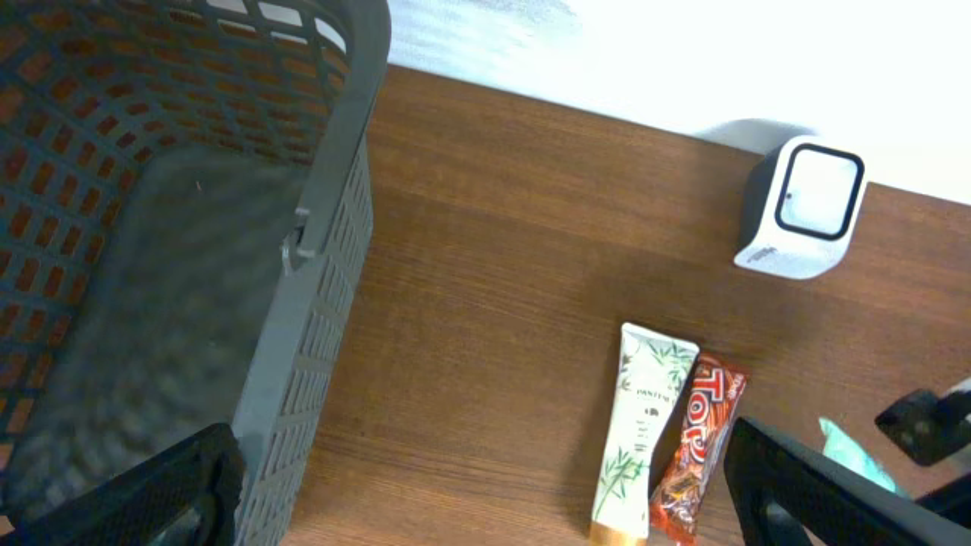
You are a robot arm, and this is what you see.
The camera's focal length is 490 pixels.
the tube at pixel <659, 355> L/R of the gripper	Right.
the tube at pixel <659, 355> z-depth	48.7 cm.
lateral correction for the red foil packet	Right.
forward reach from the fingertips to the red foil packet	31.0 cm.
